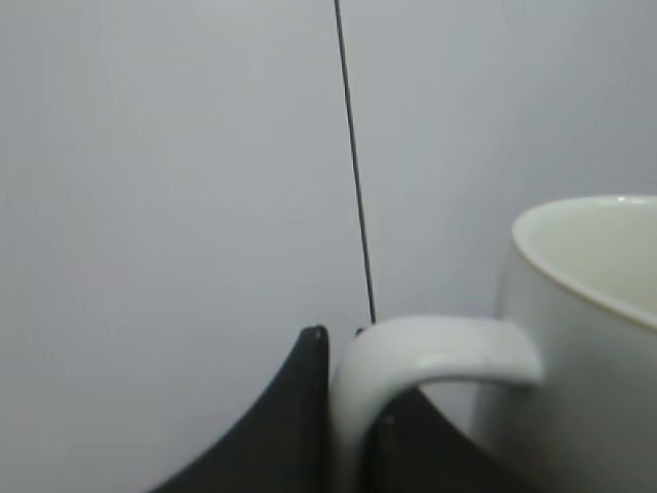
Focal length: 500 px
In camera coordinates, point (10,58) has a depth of 0.361 meters.
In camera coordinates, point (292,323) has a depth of 0.431 meters.
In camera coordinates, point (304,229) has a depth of 0.421 meters.
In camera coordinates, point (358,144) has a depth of 0.421 meters.
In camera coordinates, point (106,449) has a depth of 0.413 meters.
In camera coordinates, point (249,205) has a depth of 0.409 meters.
